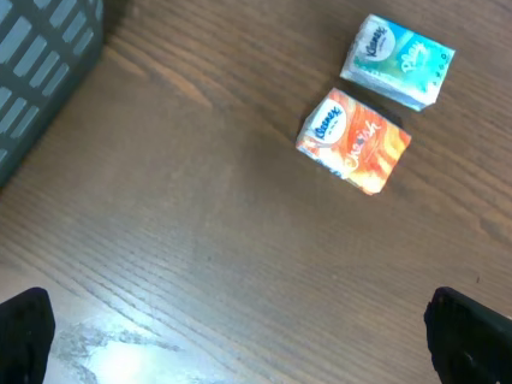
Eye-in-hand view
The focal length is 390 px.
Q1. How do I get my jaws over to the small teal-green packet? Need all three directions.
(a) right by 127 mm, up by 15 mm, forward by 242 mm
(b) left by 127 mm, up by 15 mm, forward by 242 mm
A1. (a)

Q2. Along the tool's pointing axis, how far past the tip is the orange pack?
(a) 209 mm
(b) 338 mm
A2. (a)

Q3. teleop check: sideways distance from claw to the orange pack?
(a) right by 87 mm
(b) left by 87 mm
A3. (a)

